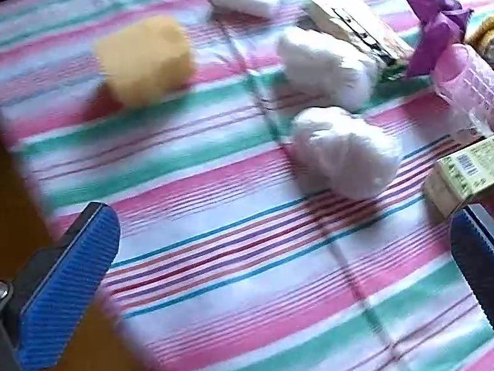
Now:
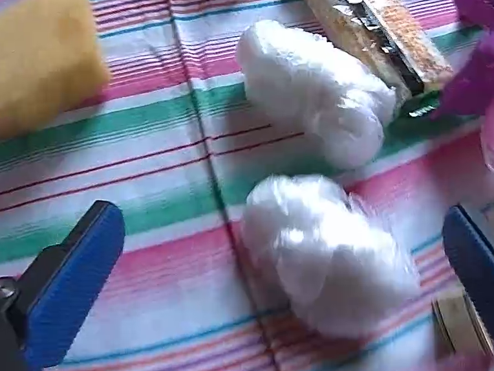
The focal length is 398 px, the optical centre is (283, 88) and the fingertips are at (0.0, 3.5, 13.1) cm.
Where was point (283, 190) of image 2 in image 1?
[314, 114]
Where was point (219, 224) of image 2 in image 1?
[277, 147]
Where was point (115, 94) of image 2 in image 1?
[199, 82]
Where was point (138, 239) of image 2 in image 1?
[225, 159]
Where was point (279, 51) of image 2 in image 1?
[301, 44]
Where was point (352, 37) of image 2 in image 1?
[347, 39]
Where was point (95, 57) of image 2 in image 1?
[189, 55]
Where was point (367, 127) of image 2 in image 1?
[360, 79]
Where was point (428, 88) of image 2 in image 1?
[398, 62]
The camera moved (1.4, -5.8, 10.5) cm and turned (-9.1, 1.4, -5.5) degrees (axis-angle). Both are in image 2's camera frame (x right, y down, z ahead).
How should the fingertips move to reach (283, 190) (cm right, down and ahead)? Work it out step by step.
Match in image 1: (314, 114)
Lens distortion: small
Corrected for the turn = (314, 114) rotated by (9.1, -1.4, 5.5) degrees = (305, 53)
Disparity in y = 53 - 190 = -137 px
Pixels from centre = 53 - 88 = -35 px
Depth = (focal length * move down - pixels from centre * move ahead) / disparity = (398 * (-5.8) - (-35) * 10.5) / (-137) = (-2308.4 - (-367.5)) / (-137) = -1940.9 / (-137) = 14.2 cm
Right of the camera = (x - centre x) * depth / focal length = (283 - 283) * 14.2 / 398 = 0.0 cm
Down from the camera = (y - centre y) * depth / focal length = (190 - 88) * 14.2 / 398 = 3.6 cm
From the fingertips = (right, down, depth) - fingertips = (0.0, 3.6, 14.2) - (0.0, 3.5, 13.1) = (0.0, 0.1, 1.1) cm
Between the fingers? maybe
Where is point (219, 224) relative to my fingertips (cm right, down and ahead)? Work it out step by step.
Match in image 1: (277, 147)
Lens distortion: small
Corrected for the turn = (277, 147) rotated by (9.1, -1.4, 5.5) degrees = (265, 82)
Disparity in y = 82 - 224 = -142 px
Pixels from centre = 82 - 88 = -6 px
Depth = (focal length * move down - pixels from centre * move ahead) / disparity = (398 * (-5.8) - (-6) * 10.5) / (-142) = (-2308.4 - (-63)) / (-142) = -2245.4 / (-142) = 15.8 cm
Right of the camera ~ -2.7 cm
Down from the camera ~ 5.7 cm
From the fingertips = (right, down, depth) - fingertips = (-2.7, 5.7, 15.8) - (0.0, 3.5, 13.1) = (-2.7, 2.2, 2.7) cm
Between the fingers? no
